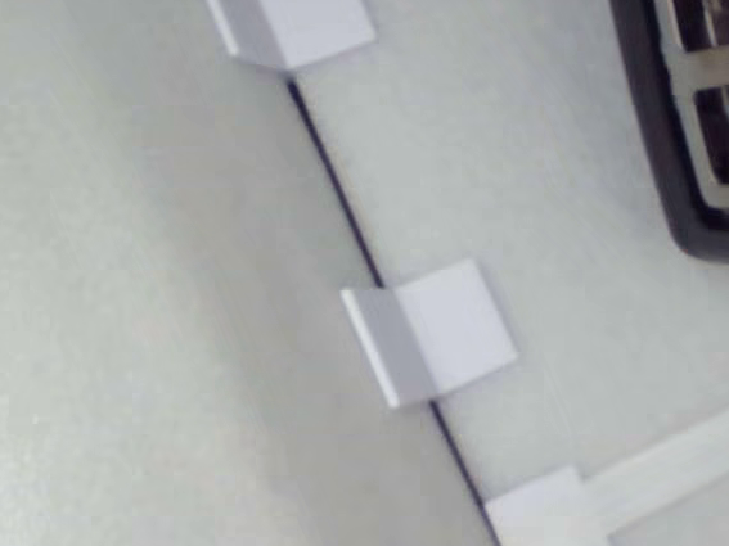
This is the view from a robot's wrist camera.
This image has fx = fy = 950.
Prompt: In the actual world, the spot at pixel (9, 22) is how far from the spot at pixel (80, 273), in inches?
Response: 5.0 in.

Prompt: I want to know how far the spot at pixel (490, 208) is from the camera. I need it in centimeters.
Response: 58.8 cm.

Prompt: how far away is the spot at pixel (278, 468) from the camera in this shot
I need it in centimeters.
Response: 44.1 cm.

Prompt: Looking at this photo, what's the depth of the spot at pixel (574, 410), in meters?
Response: 0.564 m.

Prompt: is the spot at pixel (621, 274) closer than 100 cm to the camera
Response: Yes.

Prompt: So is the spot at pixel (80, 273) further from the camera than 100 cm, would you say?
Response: No.

